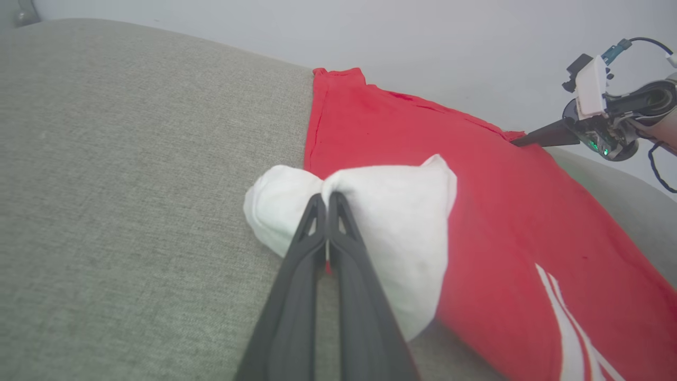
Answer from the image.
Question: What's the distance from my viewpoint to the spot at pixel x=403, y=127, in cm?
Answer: Around 29.2 cm.

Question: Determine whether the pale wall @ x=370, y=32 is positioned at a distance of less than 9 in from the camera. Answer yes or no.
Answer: No.

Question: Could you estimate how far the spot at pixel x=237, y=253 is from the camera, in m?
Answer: It's roughly 0.143 m from the lens.

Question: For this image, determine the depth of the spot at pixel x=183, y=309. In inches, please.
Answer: Roughly 4.7 in.

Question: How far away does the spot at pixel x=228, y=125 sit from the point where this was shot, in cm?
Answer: Around 21.4 cm.

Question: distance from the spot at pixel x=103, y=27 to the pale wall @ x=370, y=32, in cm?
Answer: Just about 41.8 cm.

